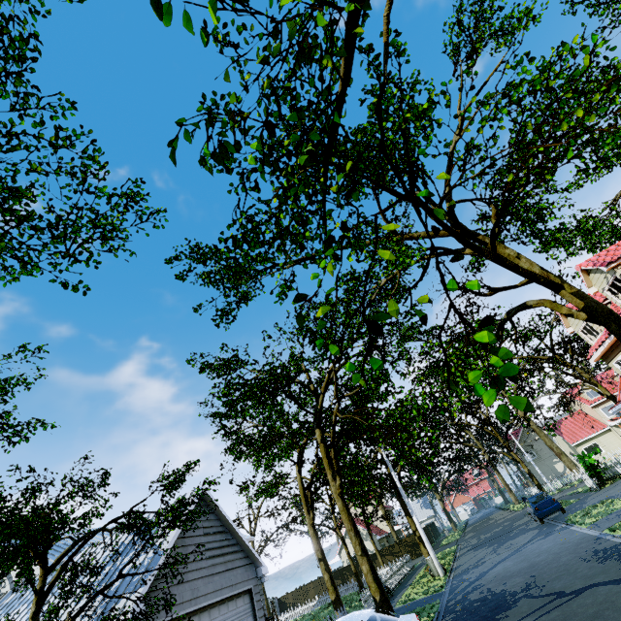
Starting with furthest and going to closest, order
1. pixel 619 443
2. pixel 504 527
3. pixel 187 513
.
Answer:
pixel 619 443 → pixel 504 527 → pixel 187 513

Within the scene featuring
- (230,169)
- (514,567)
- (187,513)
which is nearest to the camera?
(230,169)

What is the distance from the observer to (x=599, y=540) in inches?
453

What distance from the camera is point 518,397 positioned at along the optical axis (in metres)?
1.72

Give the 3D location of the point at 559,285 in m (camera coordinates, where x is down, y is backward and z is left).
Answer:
(-0.71, -8.96, -7.18)

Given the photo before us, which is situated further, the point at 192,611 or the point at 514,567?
the point at 514,567

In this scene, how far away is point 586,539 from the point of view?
12336 mm

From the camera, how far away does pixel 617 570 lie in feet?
27.2

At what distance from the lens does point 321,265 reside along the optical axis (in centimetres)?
277

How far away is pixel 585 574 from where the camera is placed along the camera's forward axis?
897 centimetres

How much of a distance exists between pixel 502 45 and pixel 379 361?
14.8 meters

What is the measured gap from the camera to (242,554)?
13.1 metres

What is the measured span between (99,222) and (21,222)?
156cm

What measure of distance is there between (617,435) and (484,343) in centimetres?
5771

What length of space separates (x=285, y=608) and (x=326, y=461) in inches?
1616

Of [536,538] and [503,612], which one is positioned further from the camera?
[536,538]

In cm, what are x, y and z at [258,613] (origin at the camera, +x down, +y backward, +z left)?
(1186, -1215, 203)

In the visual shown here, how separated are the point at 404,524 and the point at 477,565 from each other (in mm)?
36560

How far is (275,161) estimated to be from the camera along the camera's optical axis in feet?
9.95

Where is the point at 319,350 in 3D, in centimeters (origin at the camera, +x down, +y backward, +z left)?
(138, -1066, -32)

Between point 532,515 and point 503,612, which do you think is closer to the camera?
point 503,612

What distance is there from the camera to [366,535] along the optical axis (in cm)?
4353

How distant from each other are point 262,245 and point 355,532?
495 inches
